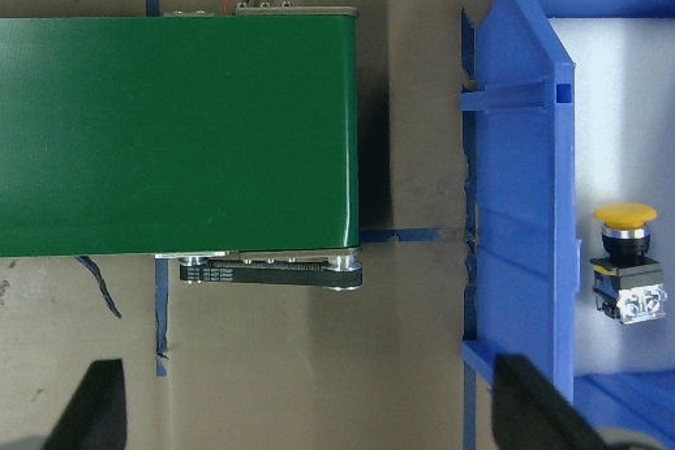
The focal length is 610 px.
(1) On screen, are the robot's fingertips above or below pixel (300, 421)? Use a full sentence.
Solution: The robot's fingertips appear above pixel (300, 421) in the image.
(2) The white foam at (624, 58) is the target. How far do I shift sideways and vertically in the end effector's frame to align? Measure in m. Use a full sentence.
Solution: The sideways and vertical offset from the gripper's axis to the white foam at (624, 58) is 0.251 m to the right and 0.095 m up.
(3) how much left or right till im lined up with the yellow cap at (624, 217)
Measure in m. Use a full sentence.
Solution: The lateral offset of the yellow cap at (624, 217) from the gripper fingertips is 0.236 m to the right.
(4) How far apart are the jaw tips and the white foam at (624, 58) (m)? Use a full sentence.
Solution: The distance from the fingertips to the white foam at (624, 58) is 0.396 m.
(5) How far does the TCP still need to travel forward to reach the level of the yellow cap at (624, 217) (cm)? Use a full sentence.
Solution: Projected onto the approach axis, the distance from the fingertips to the yellow cap at (624, 217) comes to 25.4 cm.
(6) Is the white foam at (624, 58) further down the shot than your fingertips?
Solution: No.
